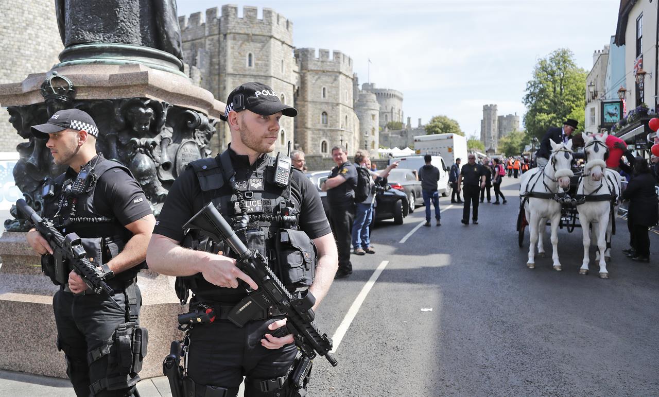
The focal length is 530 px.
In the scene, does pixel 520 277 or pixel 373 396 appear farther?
pixel 520 277

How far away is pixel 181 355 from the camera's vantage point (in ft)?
7.82

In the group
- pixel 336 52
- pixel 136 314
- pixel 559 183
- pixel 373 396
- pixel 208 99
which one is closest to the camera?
pixel 136 314

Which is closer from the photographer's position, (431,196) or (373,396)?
(373,396)

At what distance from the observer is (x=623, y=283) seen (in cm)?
753

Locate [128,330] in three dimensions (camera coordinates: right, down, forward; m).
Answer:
(-1.13, 0.74, 2.95)

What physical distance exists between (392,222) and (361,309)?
850cm

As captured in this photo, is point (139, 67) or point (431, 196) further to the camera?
point (431, 196)

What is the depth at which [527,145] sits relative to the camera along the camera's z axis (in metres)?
67.5

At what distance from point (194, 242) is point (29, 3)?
40.0m

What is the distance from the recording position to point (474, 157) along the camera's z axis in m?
13.9

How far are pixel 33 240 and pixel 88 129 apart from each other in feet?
2.33

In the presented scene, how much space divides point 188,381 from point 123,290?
0.95 metres

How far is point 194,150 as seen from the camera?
4.80m

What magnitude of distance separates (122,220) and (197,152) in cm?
192

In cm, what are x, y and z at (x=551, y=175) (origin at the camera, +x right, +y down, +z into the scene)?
(352, -36, 833)

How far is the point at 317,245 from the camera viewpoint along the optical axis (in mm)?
2584

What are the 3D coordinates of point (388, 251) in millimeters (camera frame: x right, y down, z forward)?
(1167, 1050, 10398)

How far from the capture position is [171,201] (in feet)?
7.77

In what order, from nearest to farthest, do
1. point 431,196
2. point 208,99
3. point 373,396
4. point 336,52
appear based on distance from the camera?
point 373,396 → point 208,99 → point 431,196 → point 336,52

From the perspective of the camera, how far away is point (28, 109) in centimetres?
452

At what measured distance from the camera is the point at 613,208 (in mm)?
9836

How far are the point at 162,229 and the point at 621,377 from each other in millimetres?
3953
